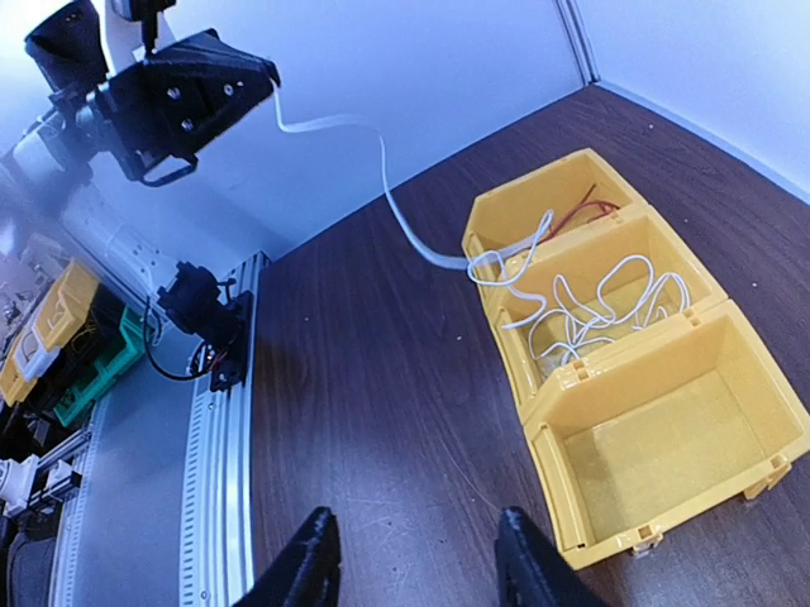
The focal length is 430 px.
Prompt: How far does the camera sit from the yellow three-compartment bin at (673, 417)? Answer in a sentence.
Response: In camera coordinates, the yellow three-compartment bin at (673, 417) has a depth of 286mm.

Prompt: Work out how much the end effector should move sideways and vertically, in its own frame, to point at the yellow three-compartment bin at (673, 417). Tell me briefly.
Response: It's 204mm right and 112mm down in the gripper's frame.

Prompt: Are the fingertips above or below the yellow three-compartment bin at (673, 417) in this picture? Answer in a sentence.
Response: In the picture, the fingertips are below the yellow three-compartment bin at (673, 417).

